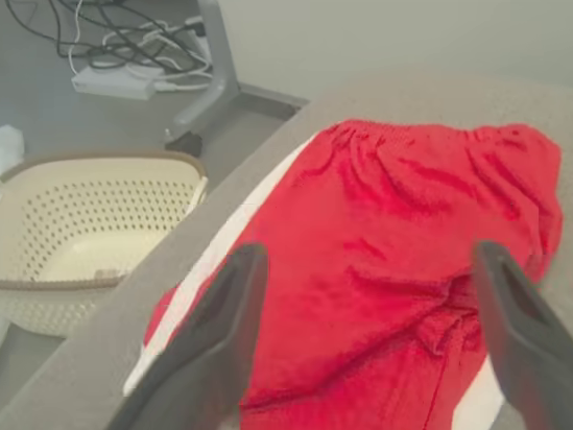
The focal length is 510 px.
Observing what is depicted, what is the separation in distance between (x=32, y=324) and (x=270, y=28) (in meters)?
0.572

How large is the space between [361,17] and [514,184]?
1.918ft

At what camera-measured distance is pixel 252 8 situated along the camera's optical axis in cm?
88.8

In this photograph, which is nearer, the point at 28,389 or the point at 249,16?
the point at 28,389

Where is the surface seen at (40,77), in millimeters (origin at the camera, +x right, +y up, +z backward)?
(-604, 341, -1386)

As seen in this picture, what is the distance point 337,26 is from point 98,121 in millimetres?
634

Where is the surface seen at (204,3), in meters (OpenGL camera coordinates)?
(-0.141, 0.369, -0.933)

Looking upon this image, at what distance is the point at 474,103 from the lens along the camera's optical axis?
375 mm

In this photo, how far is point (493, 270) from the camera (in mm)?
89

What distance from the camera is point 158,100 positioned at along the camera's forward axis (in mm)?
1233

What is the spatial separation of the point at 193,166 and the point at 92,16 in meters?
1.061

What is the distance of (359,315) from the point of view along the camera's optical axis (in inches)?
8.22

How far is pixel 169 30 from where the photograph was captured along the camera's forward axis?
137.9cm

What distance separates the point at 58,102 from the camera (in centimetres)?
128.6

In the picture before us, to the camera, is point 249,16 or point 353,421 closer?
point 353,421

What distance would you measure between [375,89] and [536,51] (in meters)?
0.357

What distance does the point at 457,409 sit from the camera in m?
0.195

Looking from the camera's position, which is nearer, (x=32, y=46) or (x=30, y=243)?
(x=30, y=243)

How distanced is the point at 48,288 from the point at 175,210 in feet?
0.860

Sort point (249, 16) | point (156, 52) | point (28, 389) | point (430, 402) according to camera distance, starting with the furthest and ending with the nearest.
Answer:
point (156, 52) → point (249, 16) → point (28, 389) → point (430, 402)

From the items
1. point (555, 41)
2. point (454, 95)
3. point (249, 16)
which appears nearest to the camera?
point (454, 95)

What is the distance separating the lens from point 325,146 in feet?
1.050

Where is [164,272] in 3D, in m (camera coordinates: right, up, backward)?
(-0.069, -0.034, -0.311)
